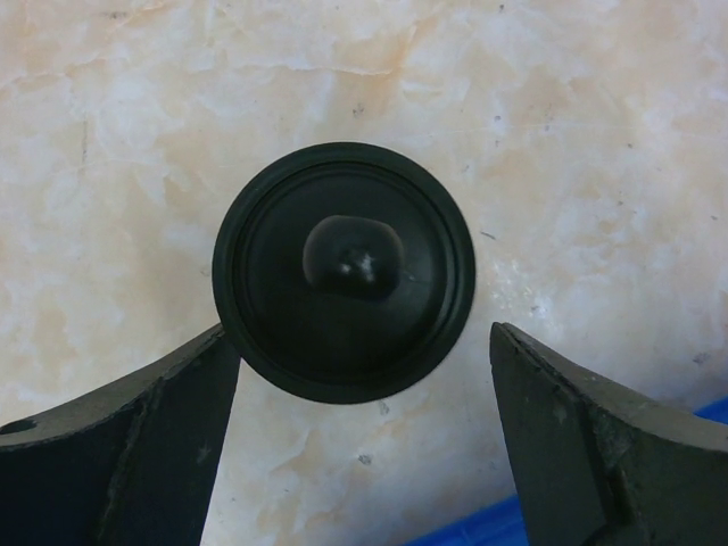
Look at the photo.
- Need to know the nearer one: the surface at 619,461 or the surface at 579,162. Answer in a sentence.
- Between the surface at 619,461 and the surface at 579,162, the one that comes first in depth is the surface at 619,461.
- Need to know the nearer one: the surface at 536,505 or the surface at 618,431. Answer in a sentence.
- Between the surface at 536,505 and the surface at 618,431, the one that comes first in depth is the surface at 618,431.
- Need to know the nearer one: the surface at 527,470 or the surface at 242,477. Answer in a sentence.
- Between the surface at 527,470 and the surface at 242,477, the one that comes first in depth is the surface at 527,470.
